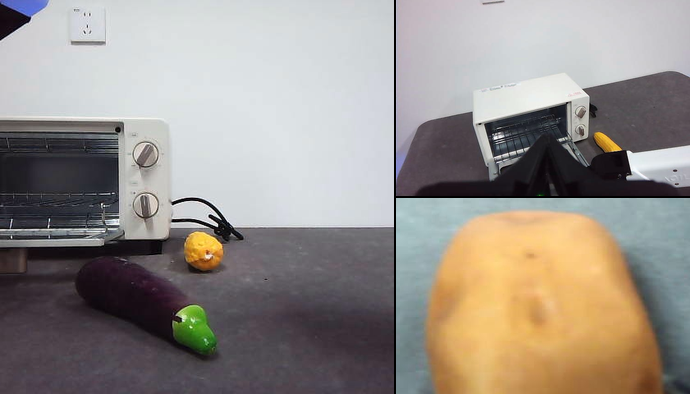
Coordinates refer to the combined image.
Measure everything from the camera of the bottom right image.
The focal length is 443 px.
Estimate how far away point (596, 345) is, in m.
0.102
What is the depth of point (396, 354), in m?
0.166
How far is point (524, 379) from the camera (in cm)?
9.9
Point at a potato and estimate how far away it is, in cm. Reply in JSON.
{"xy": [543, 370], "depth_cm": 9.9}
